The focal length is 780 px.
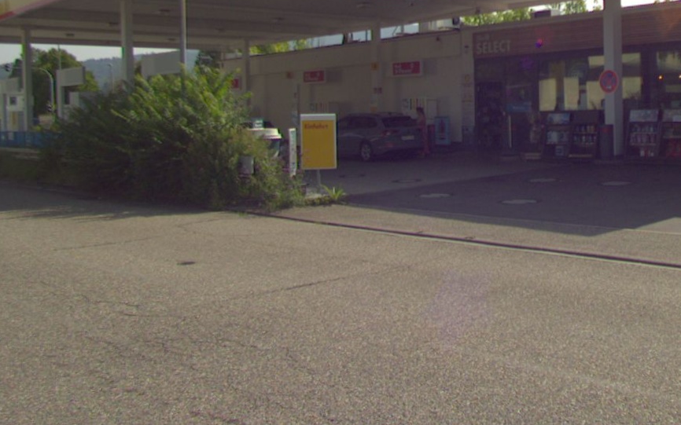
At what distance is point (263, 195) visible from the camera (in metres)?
14.0

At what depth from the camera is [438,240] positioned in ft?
34.0

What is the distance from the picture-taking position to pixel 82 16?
2557cm

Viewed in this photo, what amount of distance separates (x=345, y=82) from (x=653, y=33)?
14.0 m

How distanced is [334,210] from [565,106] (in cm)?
1272

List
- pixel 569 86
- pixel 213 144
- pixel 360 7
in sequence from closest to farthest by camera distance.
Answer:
1. pixel 213 144
2. pixel 569 86
3. pixel 360 7

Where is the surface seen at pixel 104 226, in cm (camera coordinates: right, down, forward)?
(-371, 17, 1363)

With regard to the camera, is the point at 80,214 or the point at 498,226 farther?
the point at 80,214

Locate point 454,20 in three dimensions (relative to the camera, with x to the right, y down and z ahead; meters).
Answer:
(3.80, -6.32, 25.90)

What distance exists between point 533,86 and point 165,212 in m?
11.5

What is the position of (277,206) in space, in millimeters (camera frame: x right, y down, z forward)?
(-1044, -122, 13962)

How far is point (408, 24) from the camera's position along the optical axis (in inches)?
1062

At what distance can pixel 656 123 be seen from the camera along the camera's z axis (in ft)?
59.6

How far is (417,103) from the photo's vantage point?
87.5ft

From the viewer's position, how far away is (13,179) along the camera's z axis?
75.8ft

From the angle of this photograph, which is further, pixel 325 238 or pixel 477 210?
pixel 477 210

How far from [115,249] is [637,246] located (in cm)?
655

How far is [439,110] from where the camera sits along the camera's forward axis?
2577cm

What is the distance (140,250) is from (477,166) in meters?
14.1

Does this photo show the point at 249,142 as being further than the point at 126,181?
No

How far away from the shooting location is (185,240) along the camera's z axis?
11408mm

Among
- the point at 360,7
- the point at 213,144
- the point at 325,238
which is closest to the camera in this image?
the point at 325,238

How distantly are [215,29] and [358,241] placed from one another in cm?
2029
